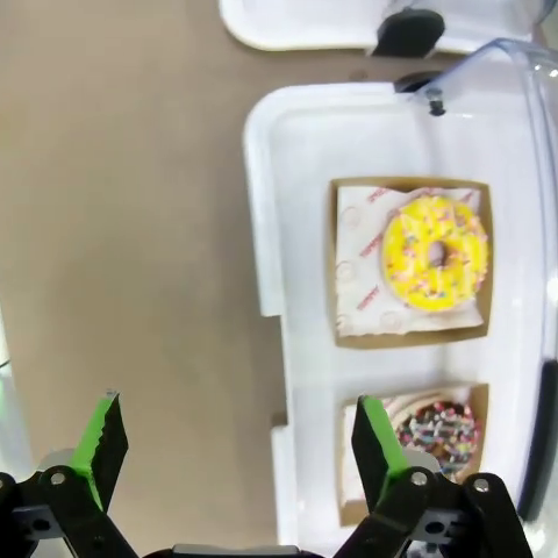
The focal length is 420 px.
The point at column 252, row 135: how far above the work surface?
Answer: Its height is 28 millimeters.
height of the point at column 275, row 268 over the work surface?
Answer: It's 24 millimeters up.
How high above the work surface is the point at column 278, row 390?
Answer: Its height is 0 millimeters.
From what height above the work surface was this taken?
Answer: The camera is at 351 millimeters.
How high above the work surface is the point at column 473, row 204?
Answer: It's 24 millimeters up.
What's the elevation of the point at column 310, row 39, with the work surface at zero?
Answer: It's 26 millimeters up.
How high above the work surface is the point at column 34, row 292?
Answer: It's 0 millimeters up.
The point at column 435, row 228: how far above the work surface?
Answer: Its height is 35 millimeters.
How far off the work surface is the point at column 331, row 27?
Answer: Its height is 20 millimeters.
